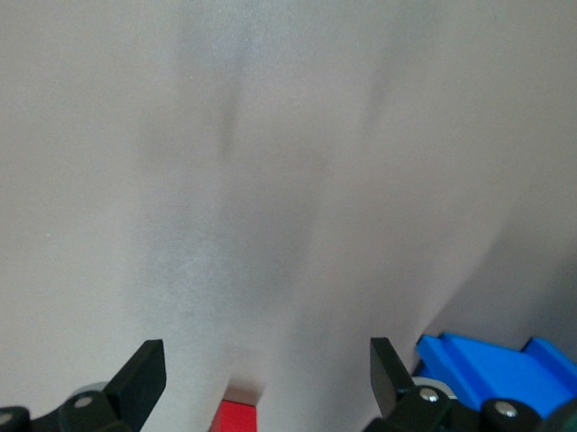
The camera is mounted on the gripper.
### If you measured from the camera, would the surface at (x=432, y=200) or the surface at (x=273, y=59) be closer?
The surface at (x=273, y=59)

### What is the distance between the surface at (x=522, y=343) and the surface at (x=353, y=66), measured point to point? Round it.
32 centimeters

### the surface at (x=536, y=152) further from lens than the surface at (x=159, y=405)
No

### What's the z-distance of the surface at (x=110, y=417) from the camera? Round it.
9 centimeters

### In this picture, how far from the camera is the surface at (x=353, y=66)? Round it.
23 centimeters

### What is the distance between the surface at (x=432, y=200) and the surface at (x=159, y=405), measured point to point? Round it.
30 centimeters

### Quick check: how far is the surface at (x=273, y=59) from the surface at (x=110, y=417)? Round it.
21 centimeters

